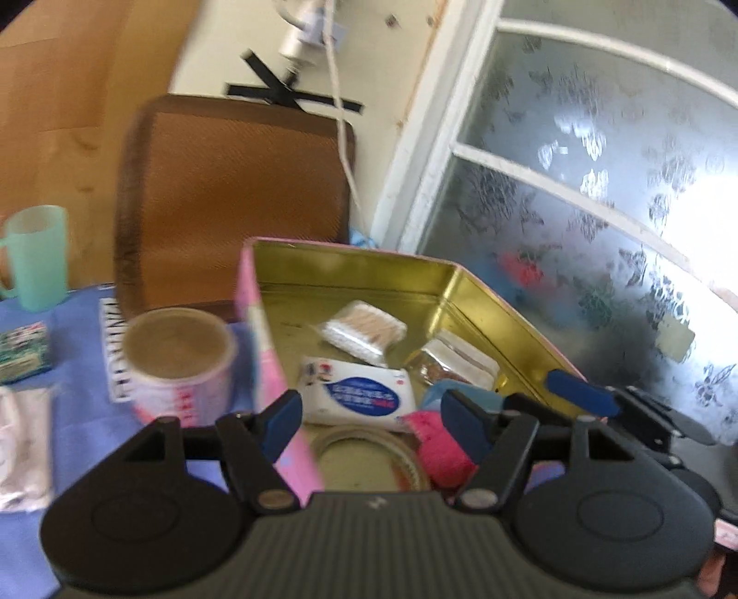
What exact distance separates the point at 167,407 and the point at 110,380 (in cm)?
8.0

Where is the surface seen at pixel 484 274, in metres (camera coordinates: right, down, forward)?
(0.180, -0.068, 0.556)

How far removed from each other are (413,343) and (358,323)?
0.080 metres

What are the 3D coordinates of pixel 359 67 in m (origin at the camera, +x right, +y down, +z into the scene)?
(-0.028, -0.393, 0.439)

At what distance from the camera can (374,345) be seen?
318 mm

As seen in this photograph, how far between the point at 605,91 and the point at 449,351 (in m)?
0.447

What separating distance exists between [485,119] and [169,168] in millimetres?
491

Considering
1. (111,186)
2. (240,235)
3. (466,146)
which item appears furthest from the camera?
(466,146)

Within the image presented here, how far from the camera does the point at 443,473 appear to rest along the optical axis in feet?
0.701

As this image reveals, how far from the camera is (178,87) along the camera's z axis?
0.987 ft

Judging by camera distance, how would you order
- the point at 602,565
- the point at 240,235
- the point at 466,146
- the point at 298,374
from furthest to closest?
the point at 466,146 → the point at 240,235 → the point at 298,374 → the point at 602,565

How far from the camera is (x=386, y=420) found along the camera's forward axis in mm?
247

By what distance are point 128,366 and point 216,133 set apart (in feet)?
1.035

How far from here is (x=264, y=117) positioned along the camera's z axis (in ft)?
1.252

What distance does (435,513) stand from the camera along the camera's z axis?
0.180ft

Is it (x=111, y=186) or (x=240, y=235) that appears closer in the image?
(x=111, y=186)

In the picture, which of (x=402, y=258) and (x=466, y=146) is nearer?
(x=402, y=258)

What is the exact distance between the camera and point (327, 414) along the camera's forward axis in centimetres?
23.7

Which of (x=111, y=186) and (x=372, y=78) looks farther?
(x=372, y=78)

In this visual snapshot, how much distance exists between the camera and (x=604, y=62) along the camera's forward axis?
0.318 metres

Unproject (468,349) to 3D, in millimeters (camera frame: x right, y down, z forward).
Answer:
(94, 36, 344)

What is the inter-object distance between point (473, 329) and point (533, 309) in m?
0.128

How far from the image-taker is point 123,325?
0.866ft
